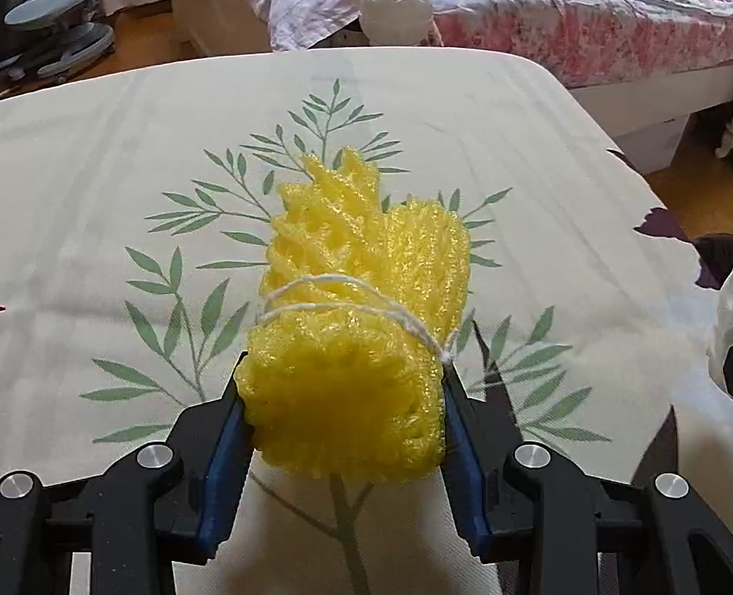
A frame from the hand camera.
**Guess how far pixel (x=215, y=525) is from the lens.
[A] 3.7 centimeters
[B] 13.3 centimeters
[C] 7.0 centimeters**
[C]

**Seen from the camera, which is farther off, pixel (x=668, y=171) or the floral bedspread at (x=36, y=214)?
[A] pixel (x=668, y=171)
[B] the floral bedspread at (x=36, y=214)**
[A]

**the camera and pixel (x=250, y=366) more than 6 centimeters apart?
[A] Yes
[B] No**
[A]

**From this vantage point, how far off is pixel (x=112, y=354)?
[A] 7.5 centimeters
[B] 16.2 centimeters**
[B]

